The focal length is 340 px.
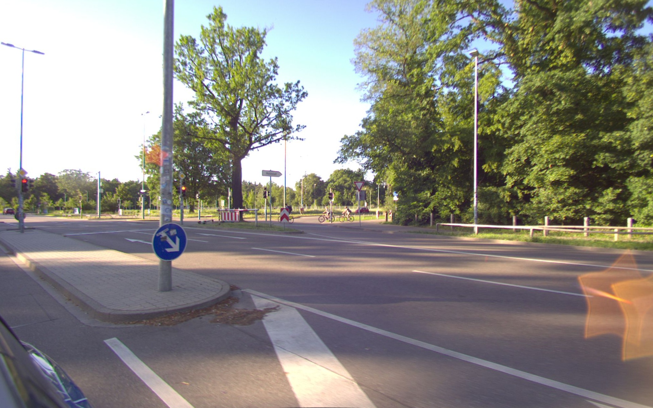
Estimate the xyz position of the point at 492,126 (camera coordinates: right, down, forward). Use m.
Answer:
(10.63, -4.56, 21.01)

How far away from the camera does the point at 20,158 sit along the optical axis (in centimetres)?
2321

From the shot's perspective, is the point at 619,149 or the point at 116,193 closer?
the point at 619,149

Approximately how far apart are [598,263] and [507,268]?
2.87 metres

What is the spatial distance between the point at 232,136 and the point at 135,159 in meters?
57.0

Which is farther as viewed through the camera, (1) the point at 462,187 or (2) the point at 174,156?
(2) the point at 174,156

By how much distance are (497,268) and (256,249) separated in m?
7.31

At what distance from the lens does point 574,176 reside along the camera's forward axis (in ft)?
61.0

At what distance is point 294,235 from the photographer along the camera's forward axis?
16.8m

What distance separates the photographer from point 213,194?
70355 millimetres

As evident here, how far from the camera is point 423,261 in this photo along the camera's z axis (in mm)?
8714

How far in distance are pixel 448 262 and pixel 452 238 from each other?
26.0ft

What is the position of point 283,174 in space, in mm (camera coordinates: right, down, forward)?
(-2306, -1629, 20384)

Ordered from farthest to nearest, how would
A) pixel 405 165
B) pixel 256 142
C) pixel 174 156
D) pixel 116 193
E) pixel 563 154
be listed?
pixel 116 193 → pixel 174 156 → pixel 256 142 → pixel 405 165 → pixel 563 154

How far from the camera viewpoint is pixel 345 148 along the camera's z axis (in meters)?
26.6

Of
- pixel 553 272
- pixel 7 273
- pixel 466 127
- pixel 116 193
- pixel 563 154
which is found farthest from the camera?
pixel 116 193

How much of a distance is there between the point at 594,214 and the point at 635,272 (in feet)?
43.3

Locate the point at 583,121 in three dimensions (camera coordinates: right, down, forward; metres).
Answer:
(13.80, -4.19, 17.86)

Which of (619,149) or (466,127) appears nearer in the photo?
(619,149)

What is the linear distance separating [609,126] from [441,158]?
362 inches

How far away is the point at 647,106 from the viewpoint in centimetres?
1521

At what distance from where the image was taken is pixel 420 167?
26.3 meters

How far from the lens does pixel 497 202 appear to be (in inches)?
846
